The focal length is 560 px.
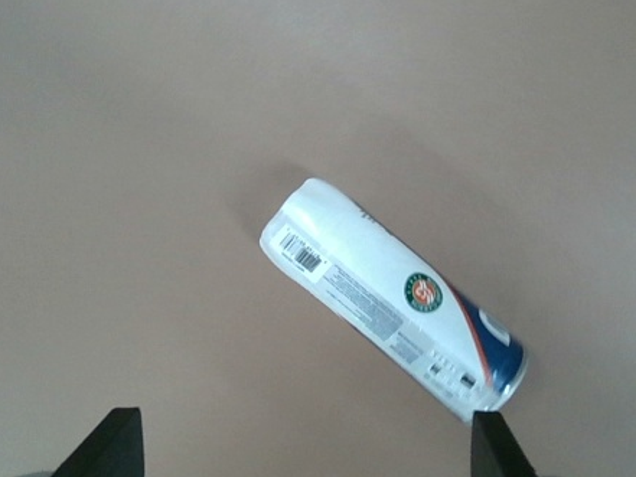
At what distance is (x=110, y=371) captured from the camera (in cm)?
52.1

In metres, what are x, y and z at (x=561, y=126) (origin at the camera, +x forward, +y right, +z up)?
(0.422, 0.189, 0.087)

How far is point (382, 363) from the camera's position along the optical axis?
480 millimetres

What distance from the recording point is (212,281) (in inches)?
19.29

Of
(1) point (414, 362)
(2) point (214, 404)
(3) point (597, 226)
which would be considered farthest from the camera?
(2) point (214, 404)

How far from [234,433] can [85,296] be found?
182mm

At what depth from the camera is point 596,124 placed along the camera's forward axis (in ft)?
1.372

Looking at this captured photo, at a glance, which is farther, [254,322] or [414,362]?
[254,322]

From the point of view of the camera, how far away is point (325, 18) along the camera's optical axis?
43.6cm

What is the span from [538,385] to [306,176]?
26.1 centimetres

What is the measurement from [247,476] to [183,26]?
39.9 cm

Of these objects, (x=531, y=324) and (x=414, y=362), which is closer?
(x=414, y=362)

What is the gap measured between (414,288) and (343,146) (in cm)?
13.1

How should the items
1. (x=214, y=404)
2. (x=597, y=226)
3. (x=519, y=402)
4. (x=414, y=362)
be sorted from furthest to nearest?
(x=214, y=404), (x=519, y=402), (x=597, y=226), (x=414, y=362)

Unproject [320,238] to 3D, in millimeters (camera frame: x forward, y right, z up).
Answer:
(394, 2, 0)

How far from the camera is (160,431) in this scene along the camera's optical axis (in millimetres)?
524

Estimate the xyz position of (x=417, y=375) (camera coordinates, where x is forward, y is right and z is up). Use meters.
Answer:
(0.409, 0.073, -0.100)

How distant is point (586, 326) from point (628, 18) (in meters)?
0.241

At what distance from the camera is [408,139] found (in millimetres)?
443

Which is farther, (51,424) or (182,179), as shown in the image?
(51,424)

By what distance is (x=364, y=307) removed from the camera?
0.399 m

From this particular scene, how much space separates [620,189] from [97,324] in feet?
1.509

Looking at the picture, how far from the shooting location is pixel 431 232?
0.453 m
